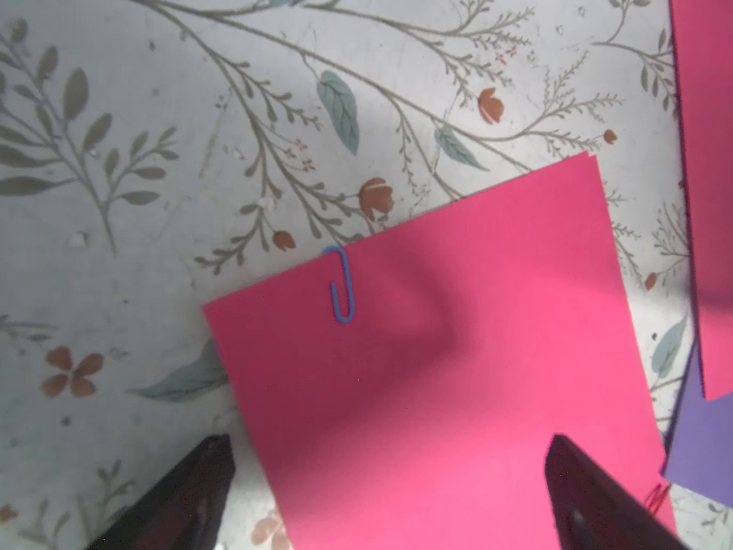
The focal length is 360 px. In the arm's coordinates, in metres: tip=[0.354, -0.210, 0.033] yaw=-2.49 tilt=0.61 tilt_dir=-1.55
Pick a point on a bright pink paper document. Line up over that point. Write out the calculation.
Bright pink paper document: pixel (454, 374)
Where the gripper would land: (362, 423)
Offset right in the picture: about 0.033 m
Offset up in the picture: about 0.010 m
Picture right, in the arm's axes = (cos(yaw), sin(yaw)) = (cos(-2.49), sin(-2.49)) = (-0.795, -0.606)
Picture up, in the arm's axes = (-sin(yaw), cos(yaw)) = (0.606, -0.795)
Move = offset right * picture right + offset up * picture up = 0.033 * (-0.795, -0.606) + 0.010 * (0.606, -0.795) = (-0.020, -0.028) m
New position = tip + move = (0.354, -0.210) + (-0.020, -0.028) = (0.334, -0.238) m
Distance to move = sqrt((-0.020)^2 + (-0.028)^2) = 0.034 m
Lined up before the move (within 0.02 m)? 0.034 >= 0.02, so no
